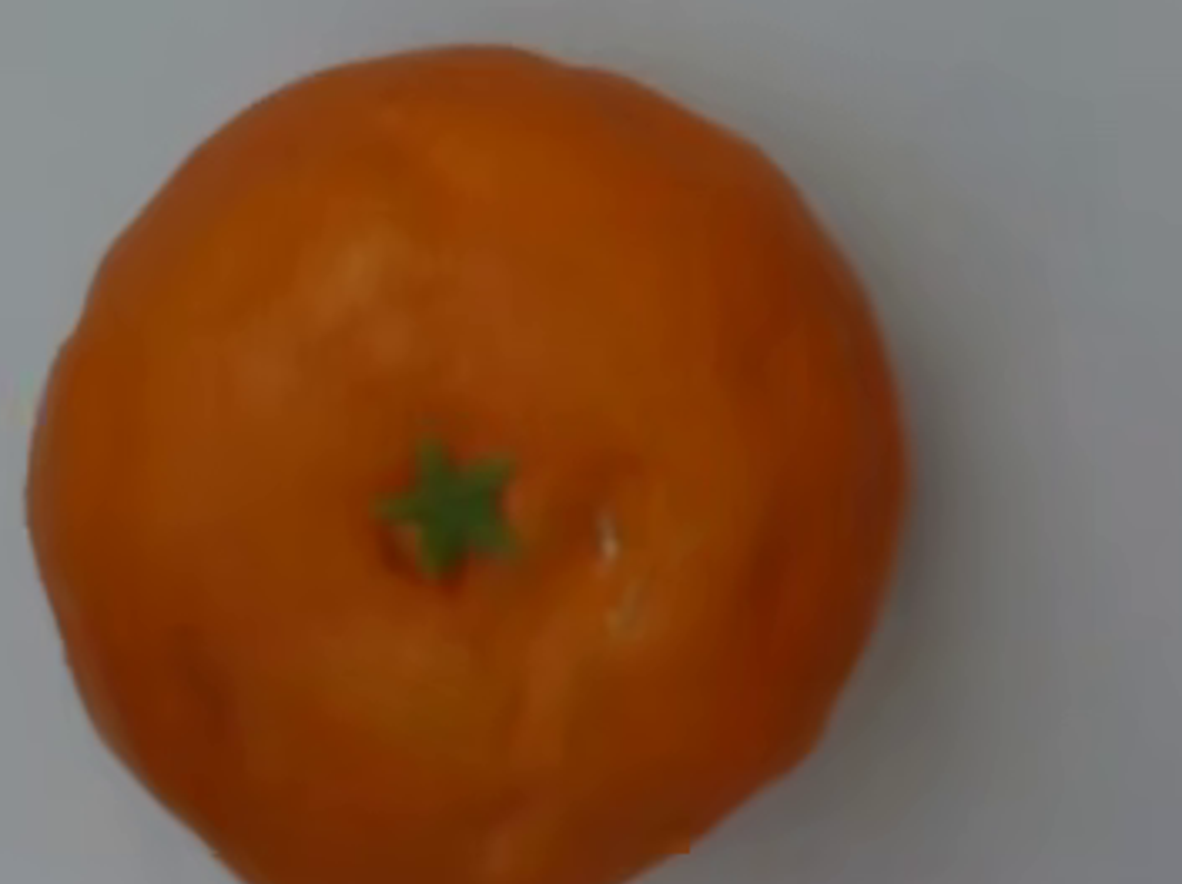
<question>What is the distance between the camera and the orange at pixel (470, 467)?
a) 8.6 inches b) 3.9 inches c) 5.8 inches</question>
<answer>c) 5.8 inches</answer>
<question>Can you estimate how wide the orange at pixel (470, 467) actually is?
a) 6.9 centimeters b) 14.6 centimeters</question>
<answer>a) 6.9 centimeters</answer>
